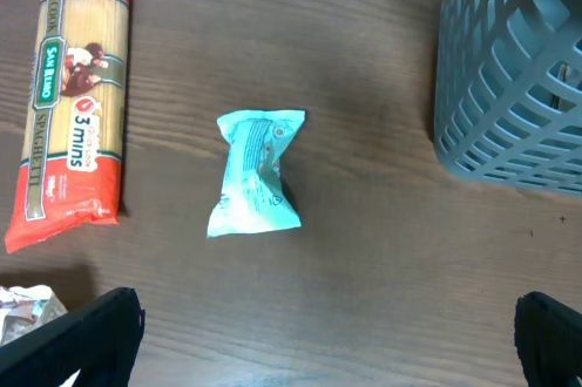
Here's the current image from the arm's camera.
Would a small pan to the left move the red spaghetti packet at x=70, y=164 closer to the edge of the picture? -> no
From which side of the photo should a sideways-moving cover start so that the red spaghetti packet at x=70, y=164 stays visible longer than the teal packet at x=252, y=210, right or left? -> right
